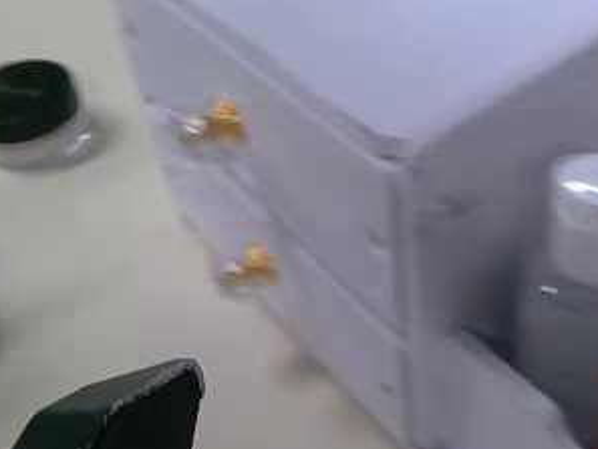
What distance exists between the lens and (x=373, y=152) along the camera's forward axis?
17.0cm

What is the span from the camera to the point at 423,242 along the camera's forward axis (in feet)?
0.563

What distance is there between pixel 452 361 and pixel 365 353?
0.037m

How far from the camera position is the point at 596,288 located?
0.529ft

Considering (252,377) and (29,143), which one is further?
(29,143)

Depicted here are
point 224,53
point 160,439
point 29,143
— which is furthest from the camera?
point 29,143

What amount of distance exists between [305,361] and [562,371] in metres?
0.112

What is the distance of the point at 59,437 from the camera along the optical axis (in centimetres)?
7.2

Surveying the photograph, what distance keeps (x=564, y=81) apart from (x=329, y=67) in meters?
0.052

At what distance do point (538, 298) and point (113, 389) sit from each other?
0.120m

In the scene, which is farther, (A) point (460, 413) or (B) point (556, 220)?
(A) point (460, 413)

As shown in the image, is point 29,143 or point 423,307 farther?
point 29,143

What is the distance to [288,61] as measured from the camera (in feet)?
0.623

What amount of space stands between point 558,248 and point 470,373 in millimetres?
41

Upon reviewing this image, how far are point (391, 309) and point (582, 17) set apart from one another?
0.275 ft

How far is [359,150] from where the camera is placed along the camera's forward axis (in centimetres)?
17.5

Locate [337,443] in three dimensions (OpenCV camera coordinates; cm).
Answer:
(1.2, 6.9, 24.6)

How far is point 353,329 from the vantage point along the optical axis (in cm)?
22.5

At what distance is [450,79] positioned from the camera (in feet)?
0.568

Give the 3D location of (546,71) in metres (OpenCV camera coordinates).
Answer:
(0.052, -0.032, 0.164)

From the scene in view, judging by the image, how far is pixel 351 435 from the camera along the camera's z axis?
0.248 meters

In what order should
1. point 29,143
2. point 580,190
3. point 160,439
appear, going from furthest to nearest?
point 29,143 > point 580,190 > point 160,439

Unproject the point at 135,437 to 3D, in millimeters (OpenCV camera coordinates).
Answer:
(-16, 21, 79)
